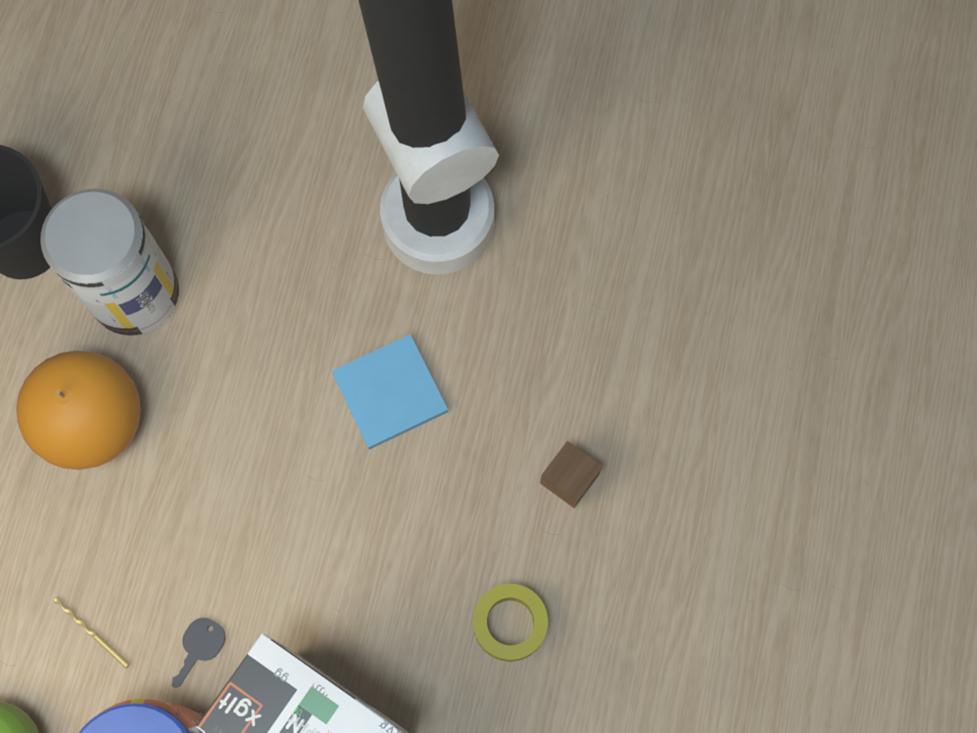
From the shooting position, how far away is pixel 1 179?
0.988m

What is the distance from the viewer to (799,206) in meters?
1.035

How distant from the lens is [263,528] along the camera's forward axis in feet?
3.173

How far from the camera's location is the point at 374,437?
0.977 m

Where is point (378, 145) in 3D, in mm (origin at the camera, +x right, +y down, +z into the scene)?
(-84, -168, 1049)

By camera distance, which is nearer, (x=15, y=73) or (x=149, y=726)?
(x=149, y=726)

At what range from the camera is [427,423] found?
3.242ft

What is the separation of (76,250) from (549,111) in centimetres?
37.3

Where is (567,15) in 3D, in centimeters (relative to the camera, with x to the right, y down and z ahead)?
(6.2, -27.5, 108.0)

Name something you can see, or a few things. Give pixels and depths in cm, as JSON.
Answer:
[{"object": "key", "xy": [199, 645], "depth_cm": 94.1}, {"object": "block", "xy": [571, 474], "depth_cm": 94.8}]

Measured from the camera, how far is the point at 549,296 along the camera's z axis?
1.015 metres

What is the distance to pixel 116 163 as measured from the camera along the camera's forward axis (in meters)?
1.044

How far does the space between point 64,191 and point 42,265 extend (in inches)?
2.60

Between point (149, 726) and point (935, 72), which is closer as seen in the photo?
point (149, 726)

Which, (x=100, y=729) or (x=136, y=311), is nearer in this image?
(x=100, y=729)

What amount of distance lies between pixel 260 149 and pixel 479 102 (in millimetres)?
170

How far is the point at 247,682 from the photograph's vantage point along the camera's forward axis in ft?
2.596

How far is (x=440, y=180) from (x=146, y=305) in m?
0.239
